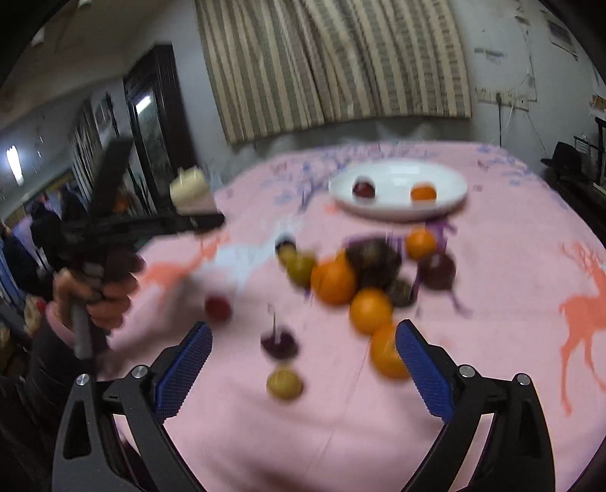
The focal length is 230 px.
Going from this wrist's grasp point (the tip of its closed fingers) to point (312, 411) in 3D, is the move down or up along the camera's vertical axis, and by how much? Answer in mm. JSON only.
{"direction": "down", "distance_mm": 76}

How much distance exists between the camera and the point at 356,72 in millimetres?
816

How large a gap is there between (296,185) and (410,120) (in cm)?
88.4

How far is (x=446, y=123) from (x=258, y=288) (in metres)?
1.231

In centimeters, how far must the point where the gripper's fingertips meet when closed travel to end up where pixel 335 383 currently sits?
7.0

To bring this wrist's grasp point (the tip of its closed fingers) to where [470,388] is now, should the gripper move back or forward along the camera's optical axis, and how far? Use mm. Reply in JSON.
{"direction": "back", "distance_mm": 76}

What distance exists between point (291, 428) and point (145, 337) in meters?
0.226

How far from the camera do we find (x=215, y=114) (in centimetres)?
129.7

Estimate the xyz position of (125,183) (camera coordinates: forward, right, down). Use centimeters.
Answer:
(181.6, -187.2, -77.7)

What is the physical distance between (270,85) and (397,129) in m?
0.742

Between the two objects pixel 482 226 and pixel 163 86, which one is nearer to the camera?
pixel 482 226

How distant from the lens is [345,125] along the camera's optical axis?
111.0 centimetres

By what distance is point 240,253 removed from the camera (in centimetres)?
35.0

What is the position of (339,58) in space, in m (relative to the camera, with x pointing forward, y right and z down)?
(0.801, 0.167, -0.951)

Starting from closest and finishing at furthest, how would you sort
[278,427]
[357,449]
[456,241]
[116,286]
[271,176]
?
[357,449], [278,427], [116,286], [456,241], [271,176]

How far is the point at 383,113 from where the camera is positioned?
928mm

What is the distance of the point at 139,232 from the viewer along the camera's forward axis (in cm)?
14.7

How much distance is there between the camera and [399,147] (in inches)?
26.17

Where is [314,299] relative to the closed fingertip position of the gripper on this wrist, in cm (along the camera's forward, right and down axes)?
(10.9, 0.9, 0.6)

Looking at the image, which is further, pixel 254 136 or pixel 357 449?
pixel 254 136

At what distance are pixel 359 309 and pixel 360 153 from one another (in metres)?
0.629

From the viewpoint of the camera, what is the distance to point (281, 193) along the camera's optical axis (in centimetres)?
52.7

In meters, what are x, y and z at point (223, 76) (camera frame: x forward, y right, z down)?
(1.060, -0.504, -1.133)

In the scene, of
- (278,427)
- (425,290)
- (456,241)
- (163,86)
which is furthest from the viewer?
(163,86)

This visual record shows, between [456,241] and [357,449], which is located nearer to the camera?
[357,449]

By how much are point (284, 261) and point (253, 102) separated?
1271mm

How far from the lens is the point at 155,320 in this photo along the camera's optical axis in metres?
0.263
